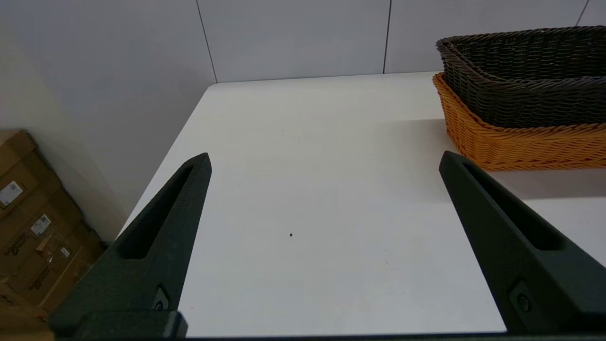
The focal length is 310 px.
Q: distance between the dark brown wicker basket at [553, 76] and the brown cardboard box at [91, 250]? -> 1.326 meters
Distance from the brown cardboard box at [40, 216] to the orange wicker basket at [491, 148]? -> 1.084 meters
